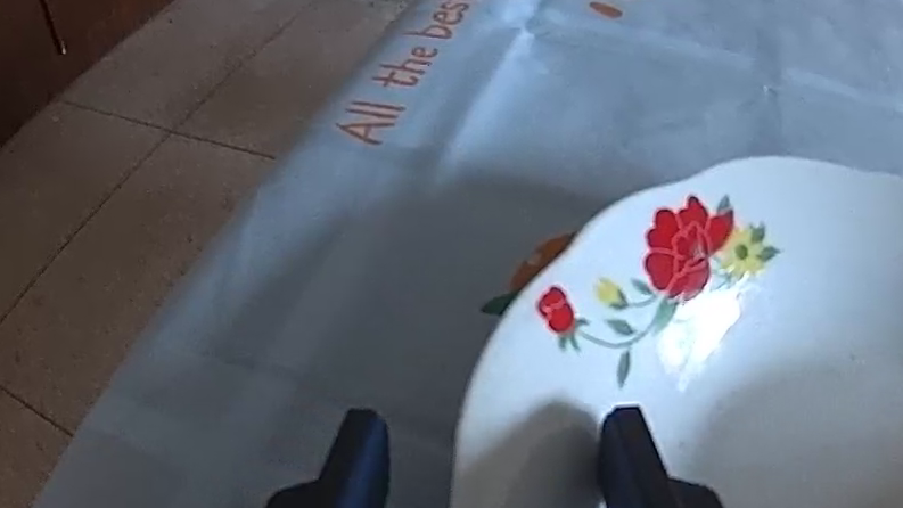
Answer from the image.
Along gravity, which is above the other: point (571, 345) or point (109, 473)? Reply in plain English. Point (571, 345) is higher.
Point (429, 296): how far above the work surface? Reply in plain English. Its height is 0.0 cm.
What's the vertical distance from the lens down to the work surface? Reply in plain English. It's 13.2 cm up.
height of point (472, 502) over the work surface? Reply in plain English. Its height is 2.9 cm.
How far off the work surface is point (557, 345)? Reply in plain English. It's 2.6 cm up.
